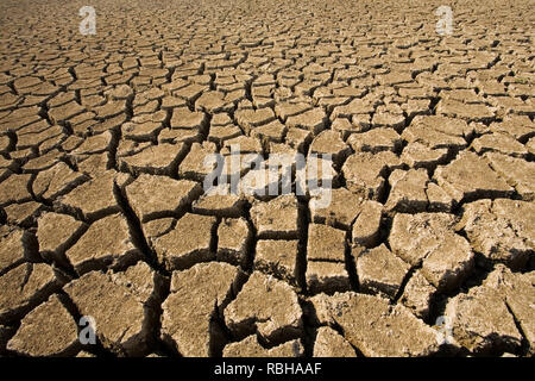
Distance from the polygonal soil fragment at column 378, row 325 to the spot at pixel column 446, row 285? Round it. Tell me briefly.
About 19 cm, straight-line.
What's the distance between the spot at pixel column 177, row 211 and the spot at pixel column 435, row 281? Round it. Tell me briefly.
Estimated: 65 cm.
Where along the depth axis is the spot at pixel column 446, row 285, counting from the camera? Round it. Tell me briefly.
I'd estimate 80 cm.
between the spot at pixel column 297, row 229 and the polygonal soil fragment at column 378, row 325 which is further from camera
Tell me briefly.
I think the spot at pixel column 297, row 229.
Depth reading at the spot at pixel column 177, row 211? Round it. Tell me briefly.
It's 102 cm away.
